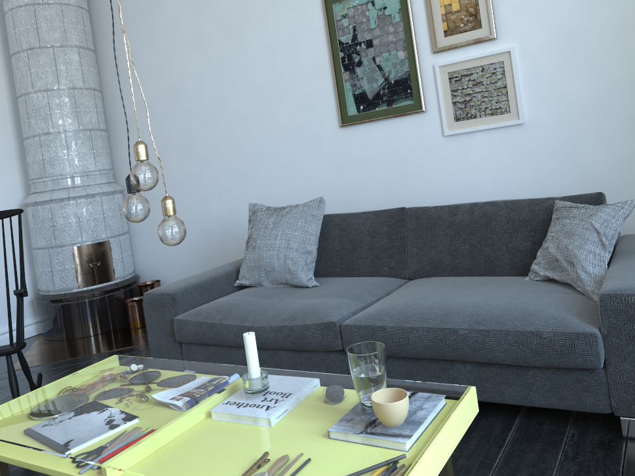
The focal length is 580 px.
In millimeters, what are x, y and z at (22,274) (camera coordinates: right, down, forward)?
(-1546, 187, 3047)

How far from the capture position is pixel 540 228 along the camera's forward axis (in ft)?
8.67

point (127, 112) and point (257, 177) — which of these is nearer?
point (257, 177)

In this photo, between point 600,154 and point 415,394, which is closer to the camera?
point 600,154

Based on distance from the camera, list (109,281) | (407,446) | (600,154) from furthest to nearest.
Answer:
(407,446) → (109,281) → (600,154)

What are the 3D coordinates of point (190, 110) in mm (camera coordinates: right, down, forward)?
(-935, -932, 4158)

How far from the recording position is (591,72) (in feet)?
9.11

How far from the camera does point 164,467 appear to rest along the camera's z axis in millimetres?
9677

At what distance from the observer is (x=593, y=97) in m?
2.80

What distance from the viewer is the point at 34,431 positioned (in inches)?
343

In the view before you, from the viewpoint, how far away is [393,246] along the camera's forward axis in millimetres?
3058

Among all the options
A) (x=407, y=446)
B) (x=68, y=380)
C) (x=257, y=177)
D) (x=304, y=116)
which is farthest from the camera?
(x=407, y=446)

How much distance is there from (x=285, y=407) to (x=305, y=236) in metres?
8.31

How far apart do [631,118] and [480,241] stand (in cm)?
93

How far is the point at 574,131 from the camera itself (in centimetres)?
287

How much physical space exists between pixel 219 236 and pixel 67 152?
1.28m

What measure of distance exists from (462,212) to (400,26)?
1170mm

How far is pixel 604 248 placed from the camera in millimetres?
2237

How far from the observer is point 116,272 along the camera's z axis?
4390mm

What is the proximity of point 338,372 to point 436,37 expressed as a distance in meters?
1.88

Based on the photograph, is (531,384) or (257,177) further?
(257,177)

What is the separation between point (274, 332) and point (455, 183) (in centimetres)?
137

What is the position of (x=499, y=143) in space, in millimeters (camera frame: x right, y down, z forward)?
(975, -506, 3074)
